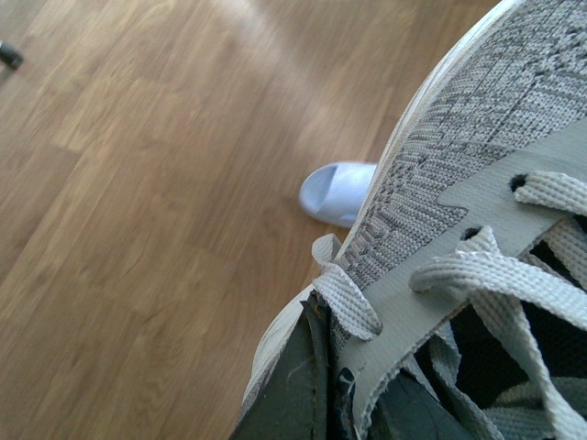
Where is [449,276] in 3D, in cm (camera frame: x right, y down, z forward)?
(2.8, 0.9, 6.4)

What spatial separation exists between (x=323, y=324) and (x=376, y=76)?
606 mm

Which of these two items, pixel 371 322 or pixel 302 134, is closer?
pixel 371 322

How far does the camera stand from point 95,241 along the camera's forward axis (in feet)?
2.080

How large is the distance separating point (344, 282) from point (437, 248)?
0.020 m

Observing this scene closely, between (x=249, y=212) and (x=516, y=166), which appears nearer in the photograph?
(x=516, y=166)

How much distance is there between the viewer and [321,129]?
1.955 feet

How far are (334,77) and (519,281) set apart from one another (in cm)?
62.5

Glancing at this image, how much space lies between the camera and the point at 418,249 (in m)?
0.077

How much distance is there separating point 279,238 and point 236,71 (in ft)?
1.134

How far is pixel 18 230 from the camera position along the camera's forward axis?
2.252 feet

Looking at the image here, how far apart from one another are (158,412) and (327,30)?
69.5 cm

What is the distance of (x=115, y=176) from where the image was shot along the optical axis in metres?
0.667

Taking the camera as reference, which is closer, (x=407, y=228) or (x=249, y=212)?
(x=407, y=228)

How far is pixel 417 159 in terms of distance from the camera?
94 mm

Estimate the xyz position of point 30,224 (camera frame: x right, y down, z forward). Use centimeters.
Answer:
(-49.6, -0.2, 68.5)

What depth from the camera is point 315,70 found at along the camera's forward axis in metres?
0.641

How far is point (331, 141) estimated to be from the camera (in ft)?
1.911

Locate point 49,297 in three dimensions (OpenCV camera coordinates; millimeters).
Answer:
(-419, 124, 624)

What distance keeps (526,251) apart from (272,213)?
50.9 centimetres

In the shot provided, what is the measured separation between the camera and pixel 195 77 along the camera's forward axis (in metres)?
0.698
